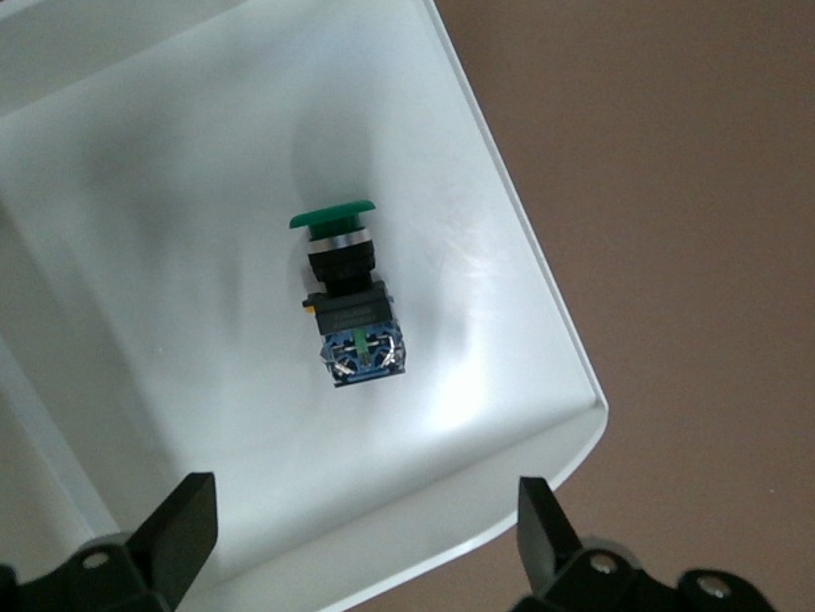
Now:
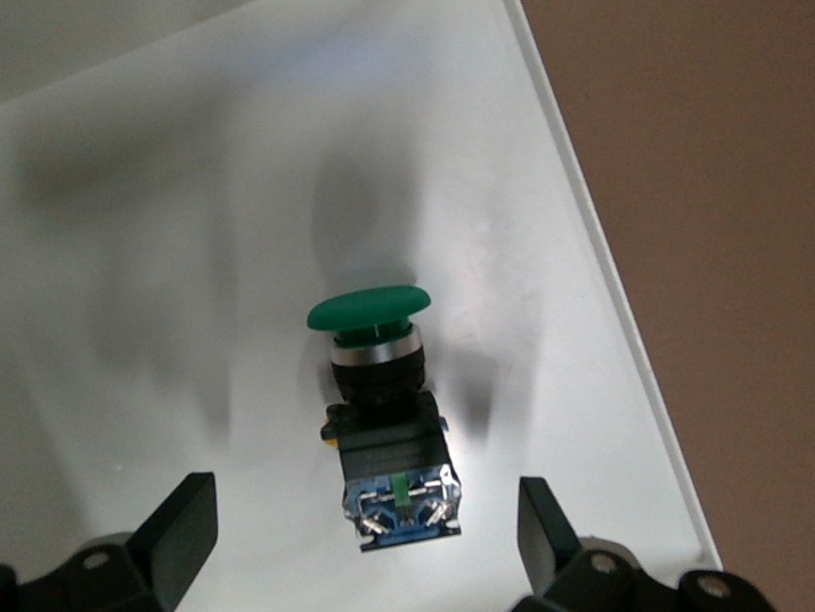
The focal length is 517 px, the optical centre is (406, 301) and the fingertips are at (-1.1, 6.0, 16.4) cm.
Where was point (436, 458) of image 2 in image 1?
[384, 316]
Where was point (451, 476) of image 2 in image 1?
[395, 329]
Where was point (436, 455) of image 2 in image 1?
[383, 314]
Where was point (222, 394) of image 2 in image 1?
[232, 288]
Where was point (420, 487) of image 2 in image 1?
[374, 340]
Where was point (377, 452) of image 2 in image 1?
[341, 313]
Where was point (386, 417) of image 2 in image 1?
[347, 289]
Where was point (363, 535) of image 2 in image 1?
[336, 376]
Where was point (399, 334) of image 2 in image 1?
[354, 229]
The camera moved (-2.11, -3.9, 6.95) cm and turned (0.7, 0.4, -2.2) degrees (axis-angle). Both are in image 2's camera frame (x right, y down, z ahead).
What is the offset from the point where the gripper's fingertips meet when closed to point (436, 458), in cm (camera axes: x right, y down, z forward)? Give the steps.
Match in image 1: (384, 316)
Lens distortion: small
Corrected for the turn = (384, 316) rotated by (-0.7, -0.4, 2.2) degrees = (380, 321)
Parallax in y = 321 - 458 = -137 px
Pixels from centre = 321 - 301 = 20 px
Depth = (focal length * move down - pixels from centre * move ahead) / parallax = (517 * (-3.9) - 20 * 6.95) / (-137) = (-2016.3 - 139) / (-137) = -2155.3 / (-137) = 15.7 cm
Right of the camera = (x - centre x) * depth / focal length = (436 - 406) * 15.7 / 517 = 0.9 cm
Down from the camera = (y - centre y) * depth / focal length = (458 - 301) * 15.7 / 517 = 4.8 cm
Offset = (right, down, depth) - fingertips = (0.9, 4.8, 15.7) - (-1.1, 6.0, 16.4) = (2.0, -1.2, -0.7) cm
Between the fingers? maybe
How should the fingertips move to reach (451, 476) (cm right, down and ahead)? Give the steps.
Match in image 1: (395, 329)
Lens distortion: small
Corrected for the turn = (395, 329) rotated by (-0.7, -0.4, 2.2) degrees = (390, 335)
Parallax in y = 335 - 476 = -141 px
Pixels from centre = 335 - 301 = 34 px
Depth = (focal length * move down - pixels from centre * move ahead) / parallax = (517 * (-3.9) - 34 * 6.95) / (-141) = (-2016.3 - 236.3) / (-141) = -2252.6 / (-141) = 16.0 cm
Right of the camera = (x - centre x) * depth / focal length = (451 - 406) * 16.0 / 517 = 1.4 cm
Down from the camera = (y - centre y) * depth / focal length = (476 - 301) * 16.0 / 517 = 5.4 cm
Offset = (right, down, depth) - fingertips = (1.4, 5.4, 16.0) - (-1.1, 6.0, 16.4) = (2.5, -0.6, -0.4) cm
Between the fingers? maybe
